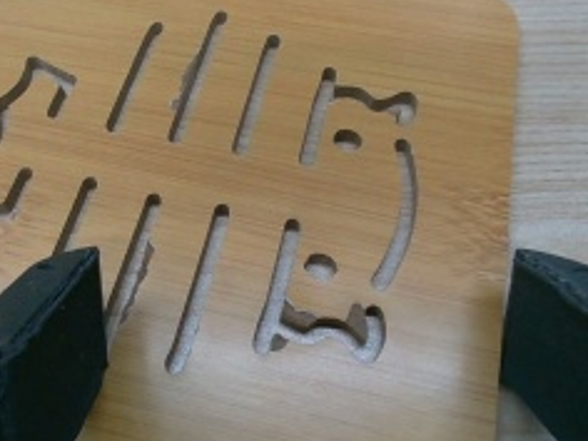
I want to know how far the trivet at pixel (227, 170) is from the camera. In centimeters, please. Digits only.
12.1
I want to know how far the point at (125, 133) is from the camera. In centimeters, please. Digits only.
12.5
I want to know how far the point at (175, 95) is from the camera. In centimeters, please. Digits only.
13.1
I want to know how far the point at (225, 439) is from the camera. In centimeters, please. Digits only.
9.4
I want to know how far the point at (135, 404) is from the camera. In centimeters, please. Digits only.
8.7
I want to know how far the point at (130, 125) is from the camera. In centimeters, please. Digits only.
12.6
